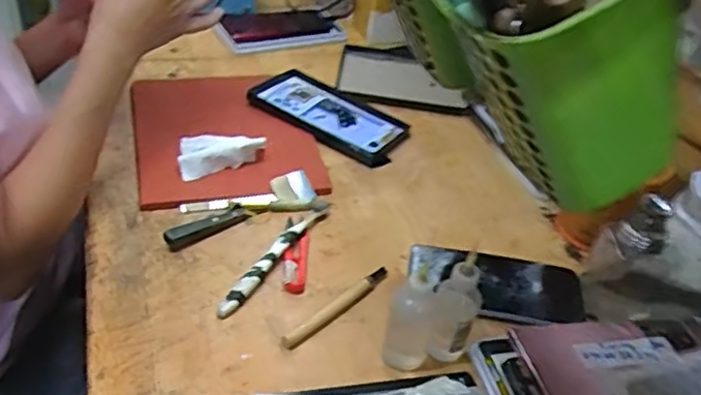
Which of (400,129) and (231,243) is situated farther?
(400,129)

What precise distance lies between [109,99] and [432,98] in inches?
16.33

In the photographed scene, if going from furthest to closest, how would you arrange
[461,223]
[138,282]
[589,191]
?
[461,223]
[138,282]
[589,191]

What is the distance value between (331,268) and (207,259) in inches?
4.41

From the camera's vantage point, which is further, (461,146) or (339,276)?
(461,146)

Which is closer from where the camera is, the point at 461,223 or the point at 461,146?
the point at 461,223

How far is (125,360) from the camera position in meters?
0.489

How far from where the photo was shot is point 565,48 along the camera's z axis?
0.736 ft

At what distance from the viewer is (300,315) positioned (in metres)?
0.547

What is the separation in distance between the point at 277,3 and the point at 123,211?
1.783 feet

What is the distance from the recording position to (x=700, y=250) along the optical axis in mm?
551

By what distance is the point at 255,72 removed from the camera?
0.852m

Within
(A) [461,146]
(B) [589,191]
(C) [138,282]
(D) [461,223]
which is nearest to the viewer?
(B) [589,191]

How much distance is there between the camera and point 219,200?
64.3cm

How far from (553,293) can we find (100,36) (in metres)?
0.472

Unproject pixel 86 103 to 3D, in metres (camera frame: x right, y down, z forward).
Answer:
(-0.226, -0.080, 0.561)

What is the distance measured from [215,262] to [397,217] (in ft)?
0.636

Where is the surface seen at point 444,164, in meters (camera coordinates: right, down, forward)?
(0.107, -0.037, 0.750)

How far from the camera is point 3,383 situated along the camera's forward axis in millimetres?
624

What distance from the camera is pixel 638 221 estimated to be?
0.550m

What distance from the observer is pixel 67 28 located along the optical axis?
0.668 m

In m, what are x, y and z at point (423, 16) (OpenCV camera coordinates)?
(0.039, -0.096, 0.348)

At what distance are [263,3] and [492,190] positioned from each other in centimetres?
52.3
